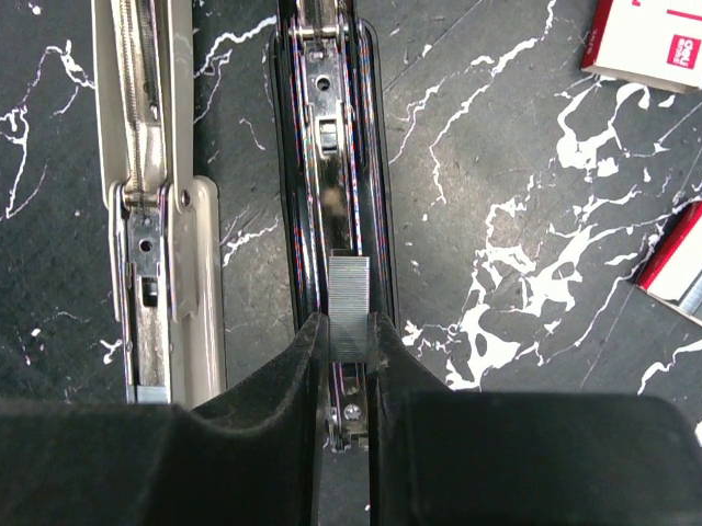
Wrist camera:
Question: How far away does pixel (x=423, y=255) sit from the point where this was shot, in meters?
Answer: 0.181 m or so.

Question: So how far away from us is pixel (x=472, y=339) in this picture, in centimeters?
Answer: About 18.7 cm.

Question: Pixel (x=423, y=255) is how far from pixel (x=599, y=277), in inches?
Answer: I get 2.7 in.

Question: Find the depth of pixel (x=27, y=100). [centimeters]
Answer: Roughly 17.5 cm from the viewpoint.

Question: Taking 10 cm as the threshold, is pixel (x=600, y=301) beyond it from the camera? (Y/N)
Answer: Y

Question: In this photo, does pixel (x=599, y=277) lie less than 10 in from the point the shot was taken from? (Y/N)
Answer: Y

